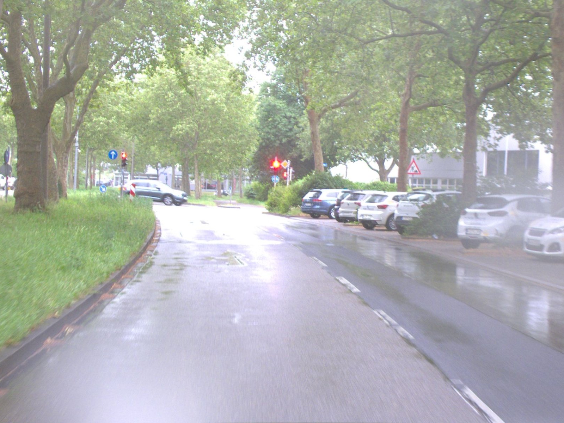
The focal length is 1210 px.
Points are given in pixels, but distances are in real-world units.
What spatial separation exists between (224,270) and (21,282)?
28.4 feet

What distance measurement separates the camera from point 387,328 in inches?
509

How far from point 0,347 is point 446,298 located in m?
8.33

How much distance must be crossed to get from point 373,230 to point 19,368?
117 ft

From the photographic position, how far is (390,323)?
44.9 ft

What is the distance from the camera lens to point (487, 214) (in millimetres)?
30379

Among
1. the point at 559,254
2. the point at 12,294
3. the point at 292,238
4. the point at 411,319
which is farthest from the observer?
the point at 292,238

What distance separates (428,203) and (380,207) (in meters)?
5.63

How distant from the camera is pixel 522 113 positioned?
42.8 m

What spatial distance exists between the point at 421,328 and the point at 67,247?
7684mm

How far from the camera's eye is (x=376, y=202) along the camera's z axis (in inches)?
1777

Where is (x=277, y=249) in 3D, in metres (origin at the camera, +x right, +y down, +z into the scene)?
(-0.09, 0.81, 25.82)

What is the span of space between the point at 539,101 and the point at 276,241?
56.6 feet

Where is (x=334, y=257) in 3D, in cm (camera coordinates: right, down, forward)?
(103, 90, 2370)

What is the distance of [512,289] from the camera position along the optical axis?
30.0m

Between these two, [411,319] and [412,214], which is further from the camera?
[412,214]

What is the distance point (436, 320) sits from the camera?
13.7 metres

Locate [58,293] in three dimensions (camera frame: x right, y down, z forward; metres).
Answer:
(-2.31, 0.84, 12.52)

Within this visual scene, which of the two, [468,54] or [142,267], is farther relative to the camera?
[468,54]

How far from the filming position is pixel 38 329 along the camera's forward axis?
35.7ft

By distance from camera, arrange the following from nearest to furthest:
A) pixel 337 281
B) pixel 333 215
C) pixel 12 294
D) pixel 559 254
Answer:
pixel 12 294 < pixel 337 281 < pixel 559 254 < pixel 333 215

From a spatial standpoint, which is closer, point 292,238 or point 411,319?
point 411,319

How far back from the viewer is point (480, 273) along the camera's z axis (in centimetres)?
3037
